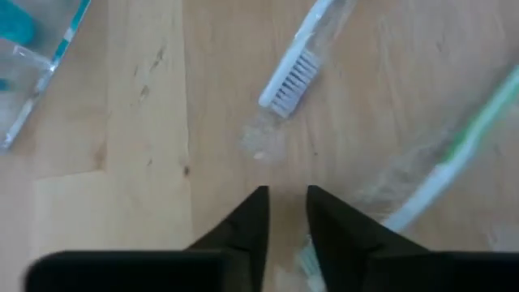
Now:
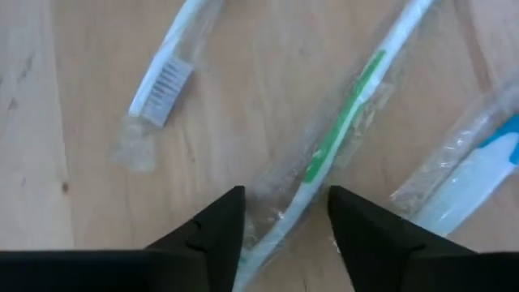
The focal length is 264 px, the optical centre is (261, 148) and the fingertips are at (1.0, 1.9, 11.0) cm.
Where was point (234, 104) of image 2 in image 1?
[361, 98]
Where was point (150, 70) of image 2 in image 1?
[283, 63]
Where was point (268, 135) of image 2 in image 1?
[396, 130]
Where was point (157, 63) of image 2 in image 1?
[291, 56]
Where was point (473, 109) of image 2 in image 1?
out of view
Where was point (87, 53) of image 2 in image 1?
[216, 48]
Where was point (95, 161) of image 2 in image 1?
[217, 147]
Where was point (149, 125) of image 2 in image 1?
[275, 115]
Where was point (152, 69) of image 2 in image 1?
[285, 62]
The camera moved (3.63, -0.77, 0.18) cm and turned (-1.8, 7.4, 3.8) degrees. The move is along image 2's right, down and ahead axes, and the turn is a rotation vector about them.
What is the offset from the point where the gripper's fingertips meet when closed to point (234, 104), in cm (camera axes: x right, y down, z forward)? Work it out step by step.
In image 1: (361, 98)
Lens distortion: small
With the camera's turn undone = (361, 98) rotated by (1.8, -7.4, -3.8) degrees = (321, 86)
Shift in x = 321 - 234 = 87 px
Pixels from centre = 321 - 261 = 60 px
Depth = (focal length * move right - pixels from centre * move ahead) / shift = (264 * 3.63 - 60 * 0.18) / 87 = (958.32 - 10.8) / 87 = 947.52 / 87 = 10.9 cm
Right of the camera = (x - centre x) * depth / focal length = (234 - 261) * 10.9 / 264 = -1.1 cm
Down from the camera = (y - centre y) * depth / focal length = (104 - 148) * 10.9 / 264 = -1.8 cm
From the fingertips = (right, down, depth) - fingertips = (-1.1, -1.8, 10.9) - (1.0, 1.9, 11.0) = (-2.1, -3.7, -0.1) cm
Is that point where the fingertips would close? no
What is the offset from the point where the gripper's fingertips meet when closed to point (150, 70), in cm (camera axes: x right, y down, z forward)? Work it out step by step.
In image 1: (283, 63)
Lens distortion: small
With the camera's turn undone = (283, 63) rotated by (1.8, -7.4, -3.8) degrees = (243, 54)
Shift in x = 243 - 150 = 93 px
Pixels from centre = 243 - 261 = -18 px
Depth = (focal length * move right - pixels from centre * move ahead) / shift = (264 * 3.63 - (-18) * 0.18) / 93 = (958.32 - (-3.24)) / 93 = 961.56 / 93 = 10.3 cm
Right of the camera = (x - centre x) * depth / focal length = (150 - 261) * 10.3 / 264 = -4.3 cm
Down from the camera = (y - centre y) * depth / focal length = (70 - 148) * 10.3 / 264 = -3.0 cm
From the fingertips = (right, down, depth) - fingertips = (-4.3, -3.0, 10.3) - (1.0, 1.9, 11.0) = (-5.3, -4.9, -0.7) cm
Is that point where the fingertips would close? no
